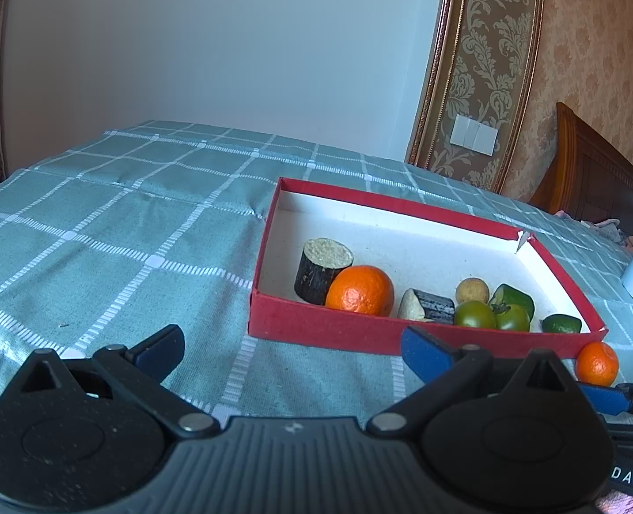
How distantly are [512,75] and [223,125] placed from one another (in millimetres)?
862

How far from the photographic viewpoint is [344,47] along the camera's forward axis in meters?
0.70

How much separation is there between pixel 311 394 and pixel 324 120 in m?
0.77

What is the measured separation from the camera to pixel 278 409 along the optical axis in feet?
0.48

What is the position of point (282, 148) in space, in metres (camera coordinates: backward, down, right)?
(-0.544, -0.187, -0.057)

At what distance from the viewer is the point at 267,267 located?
23.8cm

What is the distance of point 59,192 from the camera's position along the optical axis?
0.27m

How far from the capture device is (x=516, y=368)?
91 millimetres

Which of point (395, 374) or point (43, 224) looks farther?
point (43, 224)

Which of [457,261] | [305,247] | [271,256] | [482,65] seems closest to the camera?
[305,247]

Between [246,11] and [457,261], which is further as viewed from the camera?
[246,11]

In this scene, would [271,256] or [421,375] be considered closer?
[421,375]

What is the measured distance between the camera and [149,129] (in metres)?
0.53

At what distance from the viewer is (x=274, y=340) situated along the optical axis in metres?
0.18

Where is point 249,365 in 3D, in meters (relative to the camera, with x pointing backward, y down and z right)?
(-0.165, 0.058, -0.035)

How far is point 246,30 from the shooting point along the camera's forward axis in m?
0.65

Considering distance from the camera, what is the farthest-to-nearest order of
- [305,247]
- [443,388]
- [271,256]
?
[271,256]
[305,247]
[443,388]

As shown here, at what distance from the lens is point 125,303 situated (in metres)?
0.18

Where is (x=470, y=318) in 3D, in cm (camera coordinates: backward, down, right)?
(-19.3, 4.0, 9.9)

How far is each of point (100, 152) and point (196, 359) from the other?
401mm

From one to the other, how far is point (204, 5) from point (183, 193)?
62.7 centimetres

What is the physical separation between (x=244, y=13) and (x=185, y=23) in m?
0.15

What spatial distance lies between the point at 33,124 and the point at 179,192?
0.78 metres
